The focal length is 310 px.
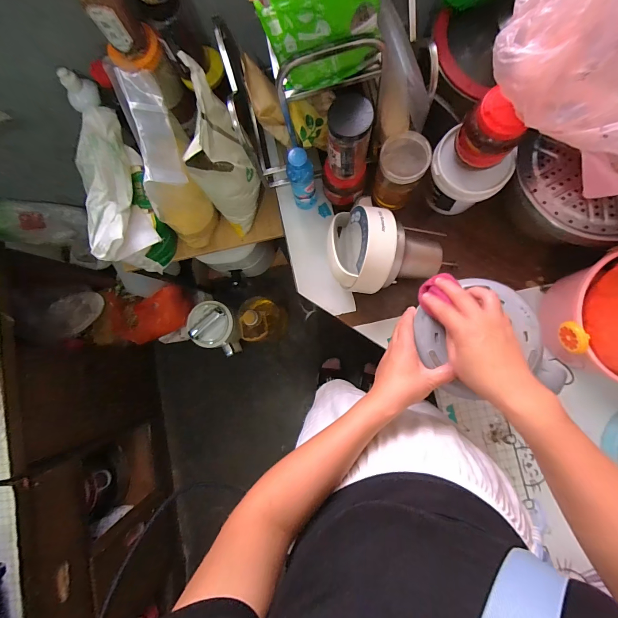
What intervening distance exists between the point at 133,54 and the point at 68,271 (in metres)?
0.804

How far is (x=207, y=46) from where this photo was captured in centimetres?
57.8

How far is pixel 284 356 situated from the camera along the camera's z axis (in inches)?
53.45

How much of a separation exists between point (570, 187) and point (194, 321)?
3.434 ft

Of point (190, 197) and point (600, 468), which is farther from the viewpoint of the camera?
point (190, 197)

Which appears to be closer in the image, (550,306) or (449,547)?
(449,547)

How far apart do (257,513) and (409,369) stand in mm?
239

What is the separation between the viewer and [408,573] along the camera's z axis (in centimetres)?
19.1

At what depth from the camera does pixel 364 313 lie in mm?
649

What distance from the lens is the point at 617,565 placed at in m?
0.264

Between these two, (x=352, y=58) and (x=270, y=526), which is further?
(x=352, y=58)

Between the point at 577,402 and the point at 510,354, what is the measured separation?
1.382 ft

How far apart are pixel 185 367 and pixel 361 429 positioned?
1.212 meters

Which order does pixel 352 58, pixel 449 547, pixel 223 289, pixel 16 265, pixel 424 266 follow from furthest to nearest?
pixel 223 289, pixel 16 265, pixel 424 266, pixel 352 58, pixel 449 547

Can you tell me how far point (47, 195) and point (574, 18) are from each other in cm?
130.7

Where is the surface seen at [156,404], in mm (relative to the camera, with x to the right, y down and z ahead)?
(-663, 417, 1354)

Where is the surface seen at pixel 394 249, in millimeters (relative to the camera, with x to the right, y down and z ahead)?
(139, -98, 508)

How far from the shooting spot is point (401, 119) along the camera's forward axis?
0.526 m

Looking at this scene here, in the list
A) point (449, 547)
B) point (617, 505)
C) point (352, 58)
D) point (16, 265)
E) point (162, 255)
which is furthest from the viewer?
point (16, 265)

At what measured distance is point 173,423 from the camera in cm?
134.1

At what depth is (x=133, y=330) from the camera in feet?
3.818

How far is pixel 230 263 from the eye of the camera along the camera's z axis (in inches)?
43.25

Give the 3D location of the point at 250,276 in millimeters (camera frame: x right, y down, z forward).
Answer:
(-222, -124, 1187)
